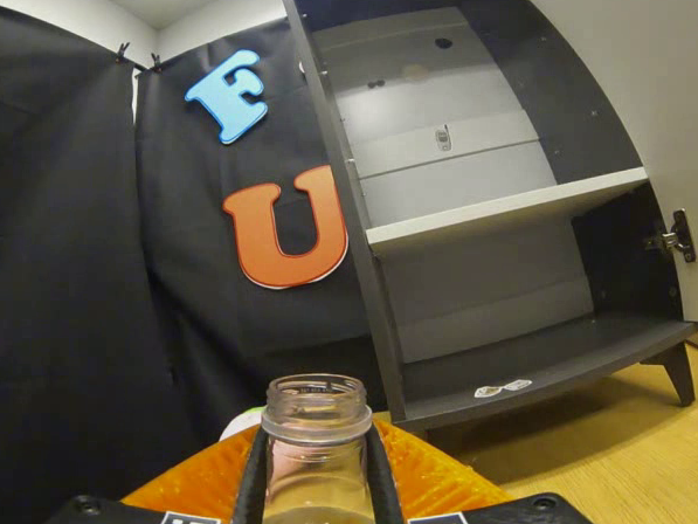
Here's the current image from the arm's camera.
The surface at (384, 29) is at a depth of 65.7 centimetres.
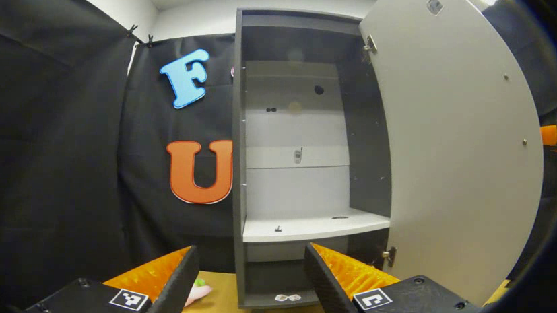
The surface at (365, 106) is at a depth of 55.6 centimetres.
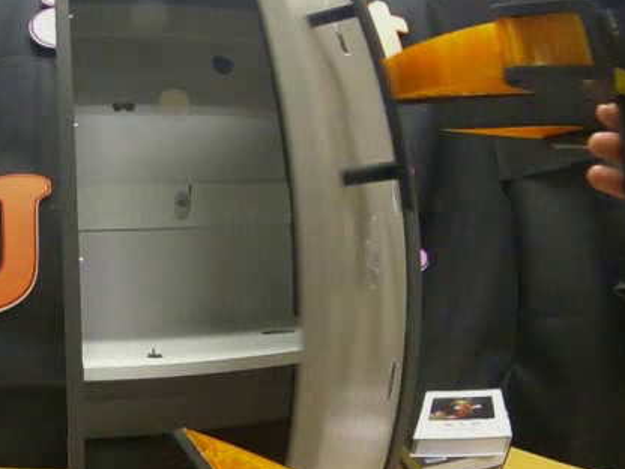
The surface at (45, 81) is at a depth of 79.6 centimetres.
